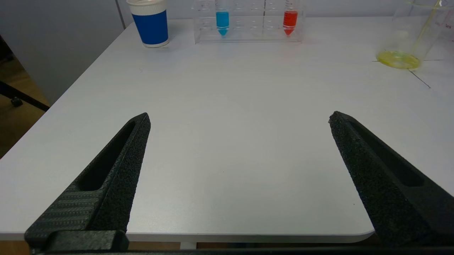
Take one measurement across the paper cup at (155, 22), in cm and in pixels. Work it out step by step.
Real size ≈ 6.6 cm
Edge pixels: (135, 24), (166, 22)
Size in the image = sqrt((166 - 135)^2 + (24 - 22)^2) = 31 px
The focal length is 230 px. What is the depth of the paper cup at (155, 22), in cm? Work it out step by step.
Depth = focal length * real size / size in the image = 230 * 6.6 / 31 = 49.0 cm
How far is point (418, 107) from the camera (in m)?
0.343
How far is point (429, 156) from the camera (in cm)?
27.4
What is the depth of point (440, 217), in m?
0.062
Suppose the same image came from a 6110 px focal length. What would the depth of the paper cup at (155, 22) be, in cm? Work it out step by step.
Depth = focal length * real size / size in the image = 6110 * 6.6 / 31 = 1300.8 cm
